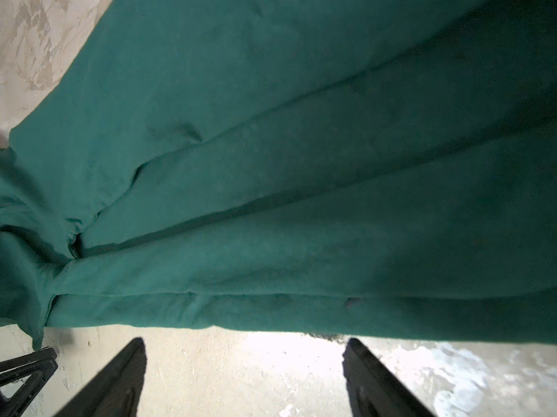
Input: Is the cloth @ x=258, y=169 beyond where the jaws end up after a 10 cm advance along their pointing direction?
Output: No
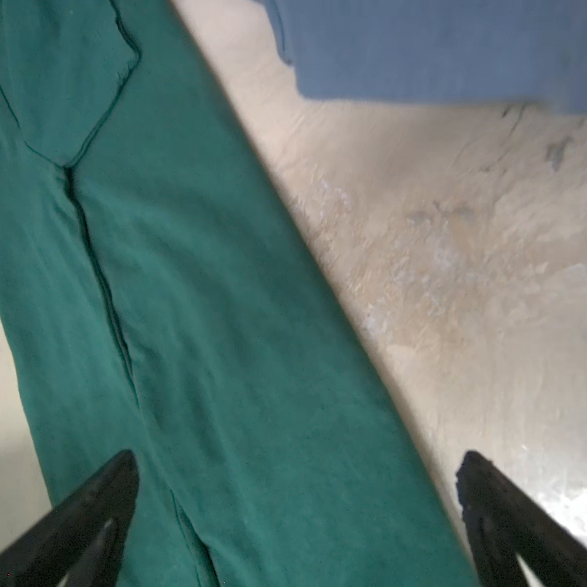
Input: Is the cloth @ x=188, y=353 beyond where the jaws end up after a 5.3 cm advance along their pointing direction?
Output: Yes
